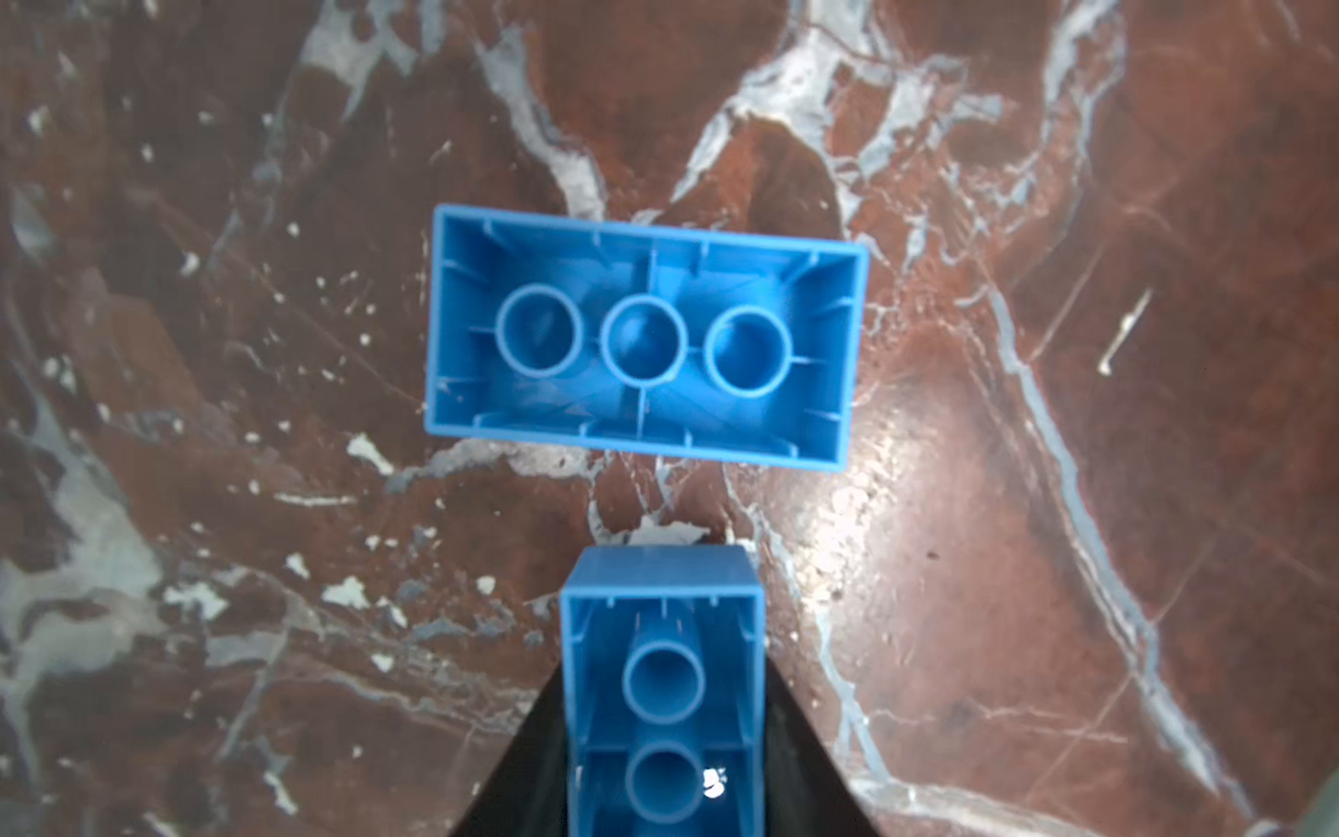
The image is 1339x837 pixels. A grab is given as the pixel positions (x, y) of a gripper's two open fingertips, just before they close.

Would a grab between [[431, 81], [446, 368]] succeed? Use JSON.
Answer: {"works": false, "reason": "finger_hits_object"}

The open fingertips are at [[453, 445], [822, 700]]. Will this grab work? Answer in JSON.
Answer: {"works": false, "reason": "slips"}

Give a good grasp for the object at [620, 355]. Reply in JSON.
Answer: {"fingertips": [[637, 500], [661, 190]]}

